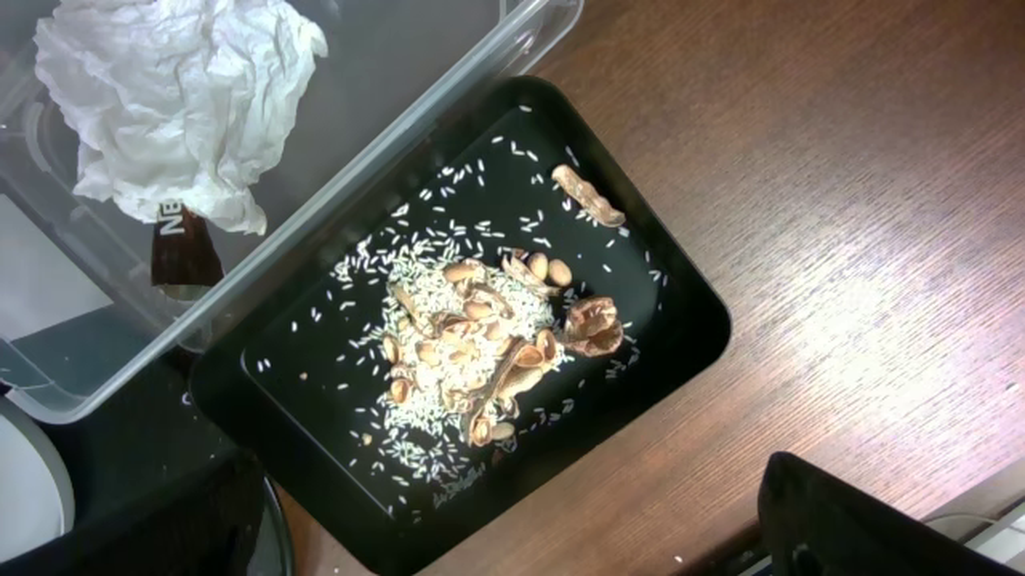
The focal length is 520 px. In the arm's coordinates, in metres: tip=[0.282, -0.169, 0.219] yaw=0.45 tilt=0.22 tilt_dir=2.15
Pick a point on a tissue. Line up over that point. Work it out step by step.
Tissue: pixel (172, 74)
Going straight down, the gripper lands at: (520, 266)
Gap right in the image ~ -0.162 m
Gap up in the image ~ 0.099 m
Image right, in the arm's axes = (cos(yaw), sin(yaw)) = (cos(0.45), sin(0.45)) = (0.900, 0.435)
Image up, in the arm's axes = (-sin(yaw), cos(yaw)) = (-0.435, 0.900)
Move = gap right * image right + gap up * image up = -0.162 * (0.900, 0.435) + 0.099 * (-0.435, 0.900) = (-0.189, 0.019) m
Target = tip + move = (0.282, -0.169) + (-0.189, 0.019) = (0.093, -0.150) m
Length of the move = sqrt((-0.189)**2 + 0.019**2) = 0.190 m
Already lined up (within 0.02 m)? 0.190 >= 0.02, so no
